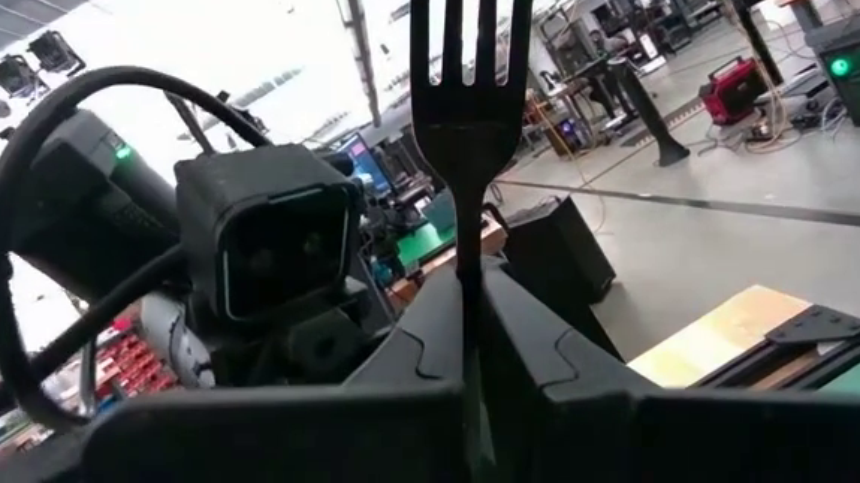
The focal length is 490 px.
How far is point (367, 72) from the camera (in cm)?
461.8
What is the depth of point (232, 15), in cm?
372.5
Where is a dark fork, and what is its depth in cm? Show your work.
Location: (467, 115)
Endpoints: (412, 125), (520, 128)
Size in the image = √((520 - 412)² + (128 - 125)²) = 108 px
Physical size ≈ 2.2 cm
Distance = focal length · physical size / size in the image = 490 · 2.2 / 108 = 10.0 cm
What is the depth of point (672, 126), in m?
4.41
